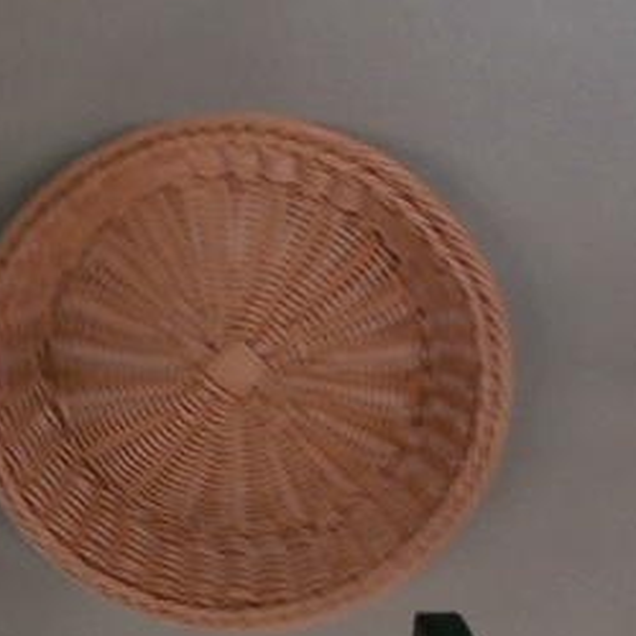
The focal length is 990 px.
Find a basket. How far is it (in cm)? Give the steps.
Location: (236, 361)
Edge pixels: (236, 116), (236, 627)
Size in pixels = 627 − 116 = 511 px
Physical size ≈ 29.0 cm
Depth = focal length × physical size / size in pixels = 990 × 29.0 / 511 = 56.2 cm
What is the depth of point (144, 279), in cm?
55.6
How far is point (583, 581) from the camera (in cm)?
62.0
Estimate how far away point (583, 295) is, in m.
0.573
